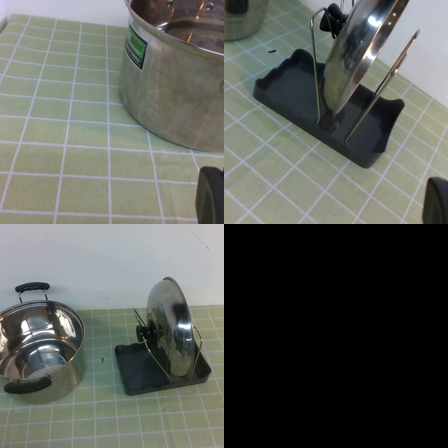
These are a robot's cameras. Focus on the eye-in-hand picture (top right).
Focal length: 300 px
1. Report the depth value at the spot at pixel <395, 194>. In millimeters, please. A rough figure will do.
409
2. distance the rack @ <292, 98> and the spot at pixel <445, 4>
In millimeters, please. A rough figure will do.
307
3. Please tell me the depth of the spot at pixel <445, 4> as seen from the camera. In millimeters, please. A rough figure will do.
531
